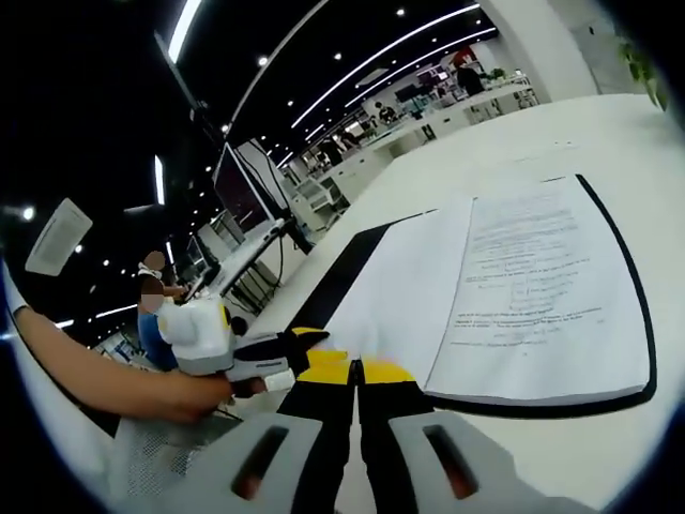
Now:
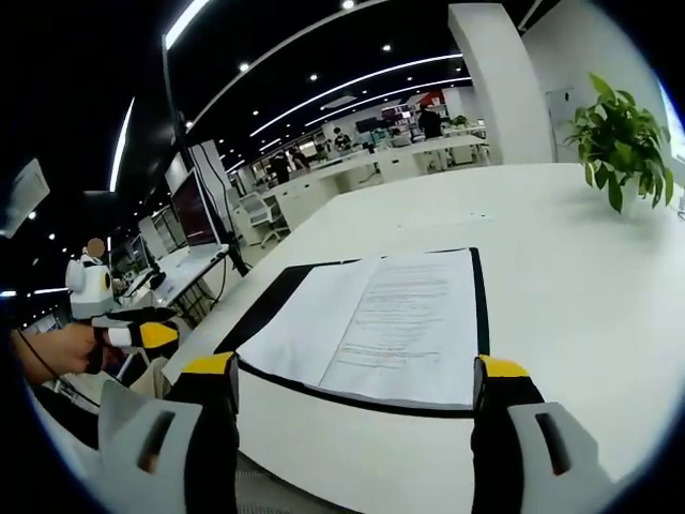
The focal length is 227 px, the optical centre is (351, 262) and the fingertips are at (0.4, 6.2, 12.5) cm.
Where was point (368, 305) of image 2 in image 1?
[479, 255]
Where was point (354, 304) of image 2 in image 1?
[459, 256]
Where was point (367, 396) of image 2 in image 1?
[511, 398]
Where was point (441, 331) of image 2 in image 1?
[591, 276]
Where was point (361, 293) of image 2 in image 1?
[464, 241]
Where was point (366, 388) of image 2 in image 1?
[507, 384]
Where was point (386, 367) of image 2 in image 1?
[532, 344]
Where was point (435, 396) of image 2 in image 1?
[612, 380]
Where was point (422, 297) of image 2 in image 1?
[548, 233]
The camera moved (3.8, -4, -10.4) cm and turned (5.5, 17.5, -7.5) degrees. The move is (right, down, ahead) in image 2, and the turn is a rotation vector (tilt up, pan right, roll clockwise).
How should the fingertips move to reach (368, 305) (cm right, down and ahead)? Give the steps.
Match in image 1: (479, 255)
Lens distortion: too large to triangulate
Depth by eye ≈ 35.3 cm
Right of the camera ≈ 2.8 cm
Down from the camera ≈ 6.8 cm
From the fingertips = (right, down, depth) − fingertips = (2.8, 6.8, 35.3) − (0.4, 6.2, 12.5) = (2.4, 0.6, 22.8) cm
Between the fingers? no
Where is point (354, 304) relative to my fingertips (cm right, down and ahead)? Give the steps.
Match in image 1: (459, 256)
Lens distortion: too large to triangulate
Depth by eye ≈ 36.8 cm
Right of the camera = (x − centre x) × depth / focal length = (354 − 351) × 36.8 / 227 = 0.5 cm
Down from the camera = (y − centre y) × depth / focal length = (304 − 262) × 36.8 / 227 = 6.8 cm
From the fingertips = (right, down, depth) − fingertips = (0.5, 6.8, 36.8) − (0.4, 6.2, 12.5) = (0.1, 0.6, 24.3) cm
Between the fingers? no
